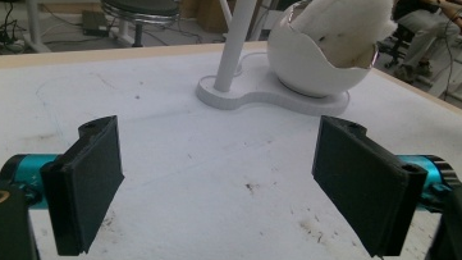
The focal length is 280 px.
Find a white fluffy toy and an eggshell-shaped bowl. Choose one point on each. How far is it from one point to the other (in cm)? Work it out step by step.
White fluffy toy: at (344, 19), depth ~ 31.5 cm
Eggshell-shaped bowl: at (307, 73), depth ~ 33.2 cm
Gap in the image plane ~ 6.8 cm
Depth gap = 33.2 - 31.5 = 1.7 cm
Distance = sqrt(gap in the image plane**2 + depth gap**2) = sqrt(6.8**2 + 1.7**2) = 7.0 cm
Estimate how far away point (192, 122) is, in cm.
29.0
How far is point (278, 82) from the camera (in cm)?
38.6
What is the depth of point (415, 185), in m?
0.07
